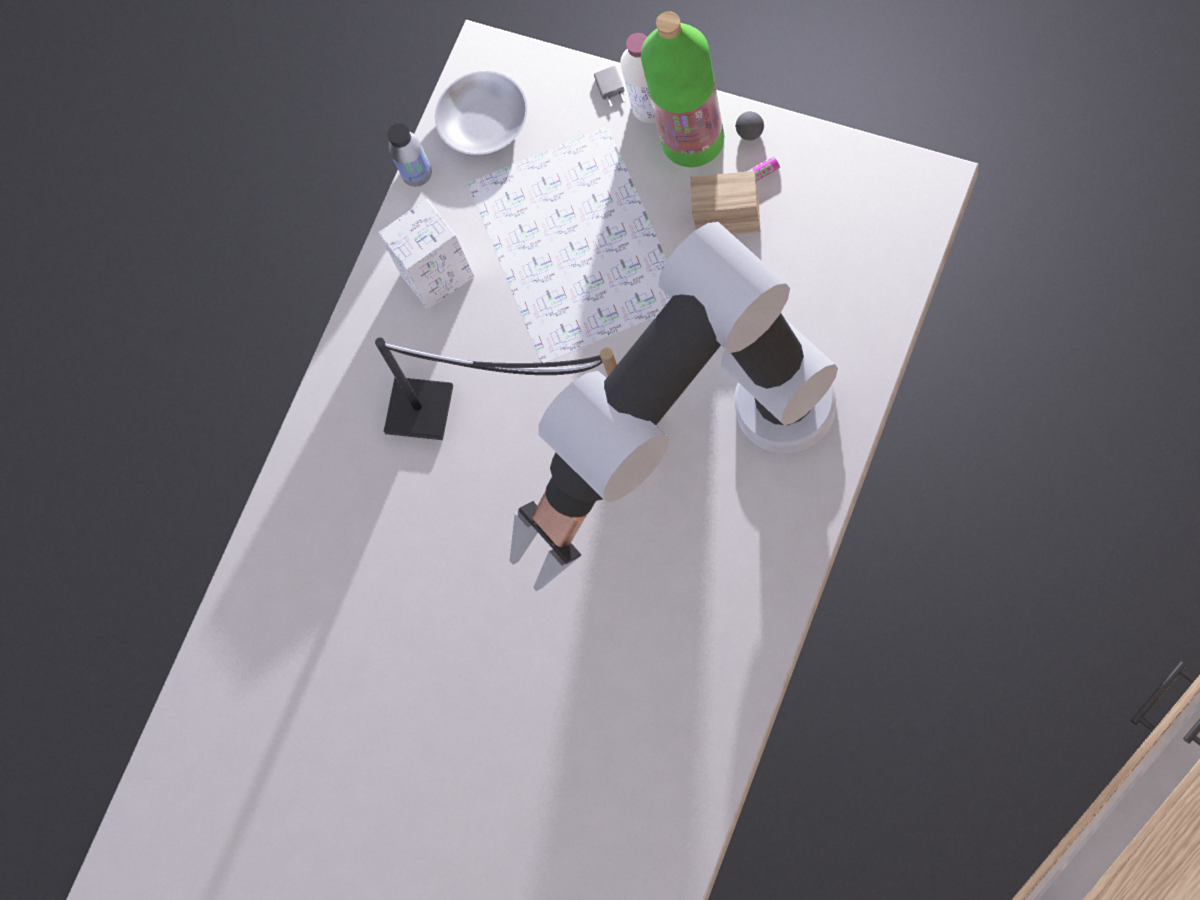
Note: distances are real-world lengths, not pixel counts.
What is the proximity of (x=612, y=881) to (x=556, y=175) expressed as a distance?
3.200 ft

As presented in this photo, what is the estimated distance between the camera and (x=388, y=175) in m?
3.996

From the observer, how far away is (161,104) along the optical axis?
411.0 centimetres

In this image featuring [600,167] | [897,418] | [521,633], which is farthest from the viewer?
[897,418]

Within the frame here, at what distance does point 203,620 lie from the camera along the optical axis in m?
3.004

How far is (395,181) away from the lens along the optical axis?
319.0 cm

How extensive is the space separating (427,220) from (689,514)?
518 mm

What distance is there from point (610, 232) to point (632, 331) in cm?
15.1

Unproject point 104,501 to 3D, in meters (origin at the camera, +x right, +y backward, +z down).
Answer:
(-0.835, -3.856, 0.087)

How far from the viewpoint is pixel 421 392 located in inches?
120.37

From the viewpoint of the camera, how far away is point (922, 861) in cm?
346.2

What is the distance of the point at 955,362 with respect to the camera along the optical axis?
3.731 meters

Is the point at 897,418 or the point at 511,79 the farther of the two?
the point at 897,418

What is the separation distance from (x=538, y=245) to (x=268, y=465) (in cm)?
47.2

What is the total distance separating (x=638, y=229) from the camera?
311.3 cm

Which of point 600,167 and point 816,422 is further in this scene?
point 600,167

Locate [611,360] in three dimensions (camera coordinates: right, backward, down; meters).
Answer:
(0.014, -2.763, -0.108)
